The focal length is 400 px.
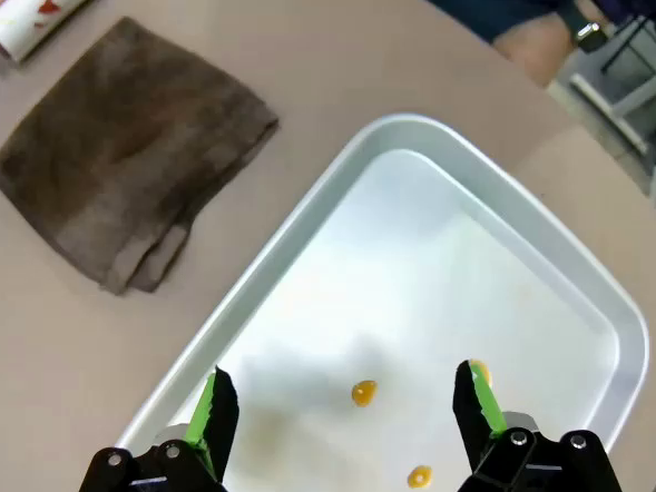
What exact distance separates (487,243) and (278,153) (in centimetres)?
15.5

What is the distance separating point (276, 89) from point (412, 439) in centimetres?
25.4

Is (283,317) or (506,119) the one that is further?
(506,119)

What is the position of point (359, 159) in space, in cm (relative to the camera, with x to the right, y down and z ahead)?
(2.0, -5.5, 25.4)

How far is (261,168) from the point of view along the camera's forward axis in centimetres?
26.0

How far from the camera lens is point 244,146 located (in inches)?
9.85

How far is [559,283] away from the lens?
27.3 centimetres

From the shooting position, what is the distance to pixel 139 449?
0.200 meters

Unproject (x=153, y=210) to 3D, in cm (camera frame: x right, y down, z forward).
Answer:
(-10.5, -2.1, 23.0)

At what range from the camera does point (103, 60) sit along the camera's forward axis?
9.90 inches

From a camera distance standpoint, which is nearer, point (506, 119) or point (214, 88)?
point (214, 88)

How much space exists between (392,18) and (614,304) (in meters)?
0.298

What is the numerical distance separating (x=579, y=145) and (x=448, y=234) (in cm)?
16.6

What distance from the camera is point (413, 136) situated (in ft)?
0.866

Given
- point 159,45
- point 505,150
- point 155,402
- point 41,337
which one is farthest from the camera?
point 505,150

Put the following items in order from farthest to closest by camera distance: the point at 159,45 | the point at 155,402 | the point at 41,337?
1. the point at 159,45
2. the point at 41,337
3. the point at 155,402

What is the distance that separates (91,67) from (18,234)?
0.134 m

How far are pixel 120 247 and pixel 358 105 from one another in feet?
0.609

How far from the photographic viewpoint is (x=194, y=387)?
22.2 centimetres

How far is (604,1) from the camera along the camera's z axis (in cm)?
28.3

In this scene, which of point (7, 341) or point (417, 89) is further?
point (417, 89)

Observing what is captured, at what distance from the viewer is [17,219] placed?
23.0cm

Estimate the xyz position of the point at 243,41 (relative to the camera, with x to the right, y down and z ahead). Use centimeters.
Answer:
(-6.4, -15.5, 27.8)
